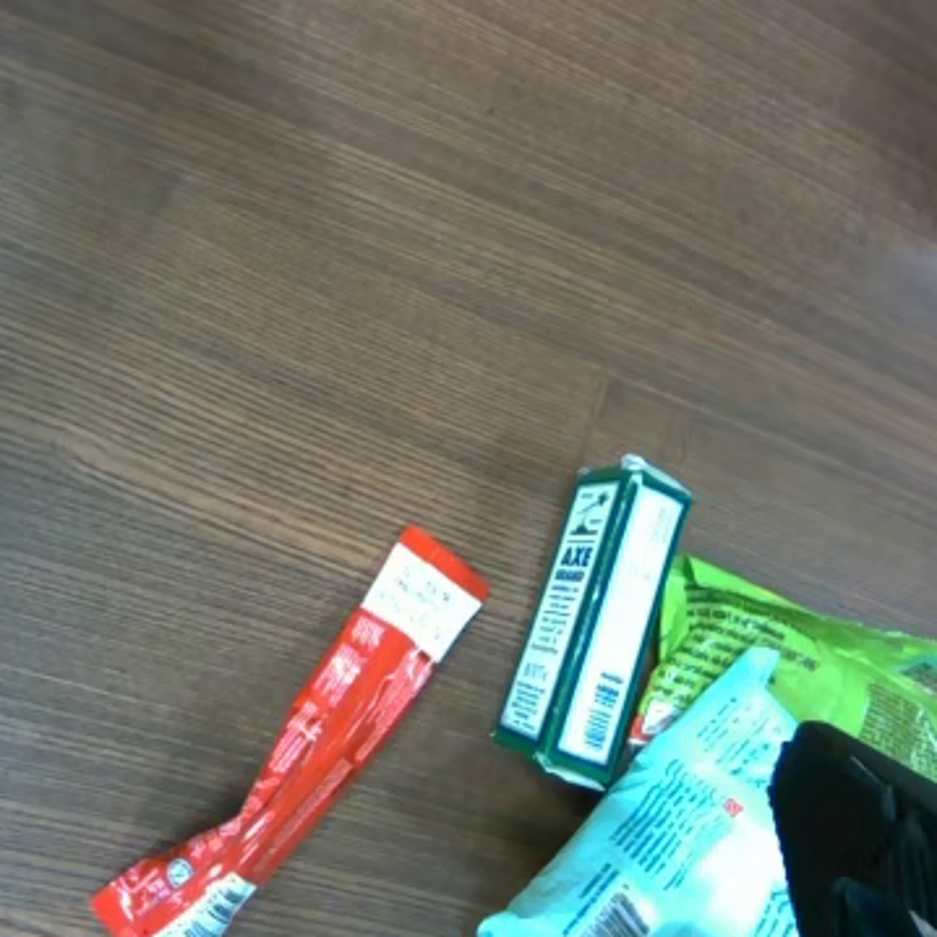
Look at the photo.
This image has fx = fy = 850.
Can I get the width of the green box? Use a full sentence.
In reality, the green box is 3.6 centimetres wide.
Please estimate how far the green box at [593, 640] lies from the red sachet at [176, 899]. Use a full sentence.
The green box at [593, 640] and the red sachet at [176, 899] sit about 14.1 centimetres from each other.
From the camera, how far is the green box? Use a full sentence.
The distance between the camera and the green box comes out to 25.2 centimetres.
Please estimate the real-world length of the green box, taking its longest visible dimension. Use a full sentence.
End to end, the green box spans about 9.7 centimetres.
